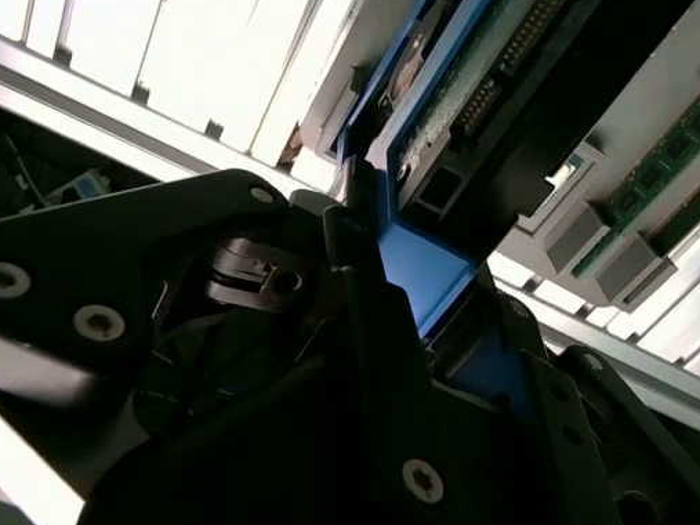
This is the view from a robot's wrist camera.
Q1. What's the camera's distance to the point at x=432, y=304 (mm)?
A1. 127 mm

Q2. Given 96 mm, is the point at x=50, y=500 nearer the camera than that?
A2. yes

Q3. Depth to the point at x=483, y=507, please. Answer in mm.
A3. 75 mm

Q4. Estimate how far from the lens the point at x=552, y=279 is. Answer in mm.
A4. 311 mm

Q5. distance camera the point at x=220, y=37
Answer in mm.
A5. 258 mm

